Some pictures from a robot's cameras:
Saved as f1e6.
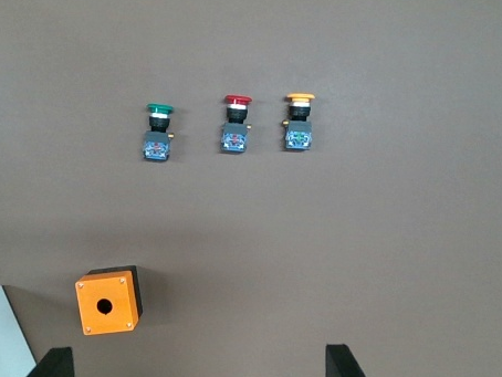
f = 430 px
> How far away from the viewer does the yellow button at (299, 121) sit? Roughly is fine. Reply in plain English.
Its depth is about 0.60 metres.
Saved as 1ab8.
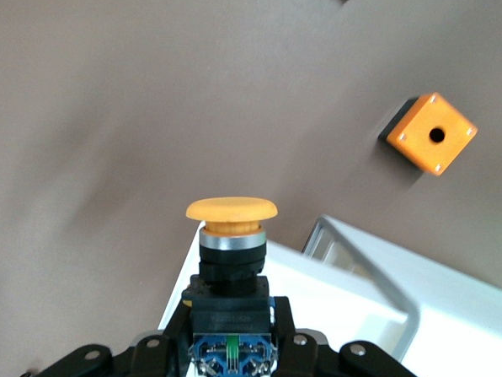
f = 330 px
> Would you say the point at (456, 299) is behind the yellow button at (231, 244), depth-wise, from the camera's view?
yes
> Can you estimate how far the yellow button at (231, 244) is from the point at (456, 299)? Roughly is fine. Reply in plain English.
Best guess: 0.25 metres.
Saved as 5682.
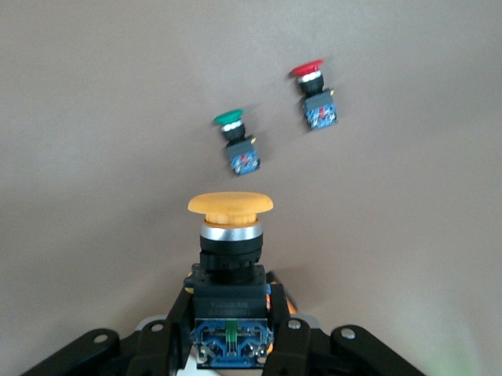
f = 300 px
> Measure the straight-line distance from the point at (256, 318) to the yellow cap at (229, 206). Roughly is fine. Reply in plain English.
Estimated: 0.05 metres.
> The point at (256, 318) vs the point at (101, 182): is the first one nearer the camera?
yes
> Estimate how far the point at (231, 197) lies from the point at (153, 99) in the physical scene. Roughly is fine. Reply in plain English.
Looks like 0.29 metres.
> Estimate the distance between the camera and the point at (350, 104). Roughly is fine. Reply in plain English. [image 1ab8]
0.46 metres or so.
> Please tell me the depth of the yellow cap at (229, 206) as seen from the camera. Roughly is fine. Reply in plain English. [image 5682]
About 0.14 metres.
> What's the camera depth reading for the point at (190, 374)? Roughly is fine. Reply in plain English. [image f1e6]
That's 0.66 metres.
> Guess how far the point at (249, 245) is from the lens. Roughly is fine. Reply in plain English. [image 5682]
Around 0.14 metres.
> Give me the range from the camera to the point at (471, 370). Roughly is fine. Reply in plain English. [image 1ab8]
Close to 0.22 metres.
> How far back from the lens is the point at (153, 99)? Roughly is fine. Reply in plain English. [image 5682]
Roughly 0.38 metres.
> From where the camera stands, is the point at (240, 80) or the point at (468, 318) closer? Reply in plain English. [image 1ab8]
It looks like the point at (468, 318) is nearer.
